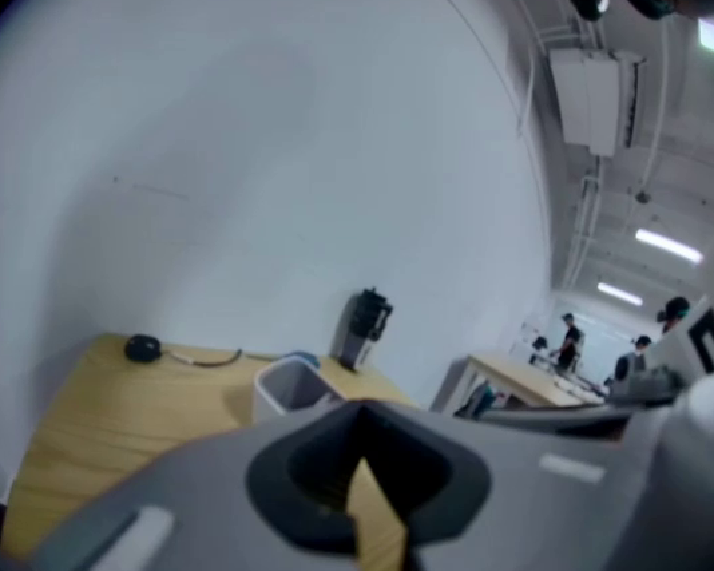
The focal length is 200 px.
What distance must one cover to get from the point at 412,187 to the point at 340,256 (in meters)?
0.274

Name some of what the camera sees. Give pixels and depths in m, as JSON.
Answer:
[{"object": "box", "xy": [294, 384], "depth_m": 0.255}]

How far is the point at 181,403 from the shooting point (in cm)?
18.5

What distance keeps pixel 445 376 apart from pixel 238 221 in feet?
3.900

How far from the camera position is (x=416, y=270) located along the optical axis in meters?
0.595

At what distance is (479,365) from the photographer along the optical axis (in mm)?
885

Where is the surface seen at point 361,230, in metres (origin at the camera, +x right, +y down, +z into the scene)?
(0.010, -0.123, 0.445)

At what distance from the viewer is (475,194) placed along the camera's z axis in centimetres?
69.3

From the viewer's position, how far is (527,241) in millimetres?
1381

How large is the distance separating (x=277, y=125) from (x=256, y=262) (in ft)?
0.800

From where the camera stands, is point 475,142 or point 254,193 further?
point 475,142

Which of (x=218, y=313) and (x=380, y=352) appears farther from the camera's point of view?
(x=380, y=352)

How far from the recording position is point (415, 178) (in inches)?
19.44

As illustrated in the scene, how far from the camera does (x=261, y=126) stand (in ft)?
0.898

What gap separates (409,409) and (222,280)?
0.345 m

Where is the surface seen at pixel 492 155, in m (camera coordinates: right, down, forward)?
(0.592, -0.584, 0.714)

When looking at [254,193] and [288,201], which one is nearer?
[254,193]

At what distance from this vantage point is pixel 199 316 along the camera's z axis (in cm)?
29.6
